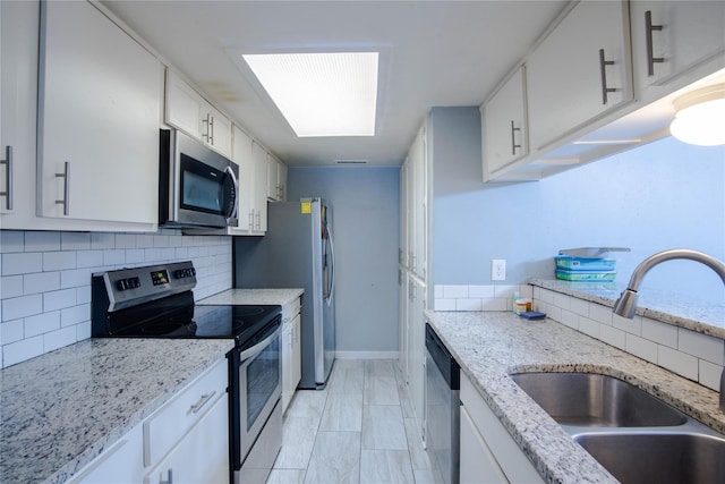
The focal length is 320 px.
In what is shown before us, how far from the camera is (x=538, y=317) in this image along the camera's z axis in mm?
1729

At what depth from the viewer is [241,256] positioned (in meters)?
2.91

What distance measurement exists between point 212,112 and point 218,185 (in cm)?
45

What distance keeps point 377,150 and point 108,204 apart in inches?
88.8

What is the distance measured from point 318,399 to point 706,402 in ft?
8.07

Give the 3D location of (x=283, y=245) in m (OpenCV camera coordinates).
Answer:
(-0.70, 0.03, 2.87)

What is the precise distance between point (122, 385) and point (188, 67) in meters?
1.40

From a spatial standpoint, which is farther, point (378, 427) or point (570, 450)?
point (378, 427)

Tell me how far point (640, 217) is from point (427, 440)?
1.84 m

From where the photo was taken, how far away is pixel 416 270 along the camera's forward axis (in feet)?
8.09

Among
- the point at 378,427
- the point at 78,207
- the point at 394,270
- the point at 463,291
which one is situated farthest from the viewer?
the point at 394,270

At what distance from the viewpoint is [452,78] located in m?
1.64

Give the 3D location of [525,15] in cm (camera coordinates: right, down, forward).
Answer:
(60, -83, 118)

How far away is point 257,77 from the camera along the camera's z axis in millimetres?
1646

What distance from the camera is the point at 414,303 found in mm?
2516

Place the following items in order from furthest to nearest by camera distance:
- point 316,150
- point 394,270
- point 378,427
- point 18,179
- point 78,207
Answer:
1. point 394,270
2. point 316,150
3. point 378,427
4. point 78,207
5. point 18,179

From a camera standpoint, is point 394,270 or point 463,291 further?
point 394,270

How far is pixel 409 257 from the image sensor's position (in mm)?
2826

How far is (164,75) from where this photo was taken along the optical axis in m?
1.47

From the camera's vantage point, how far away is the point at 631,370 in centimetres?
109

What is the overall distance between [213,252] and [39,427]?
1898 mm

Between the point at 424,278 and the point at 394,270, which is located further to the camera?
the point at 394,270

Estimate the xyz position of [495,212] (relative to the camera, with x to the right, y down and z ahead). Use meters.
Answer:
(0.81, -0.18, 1.94)
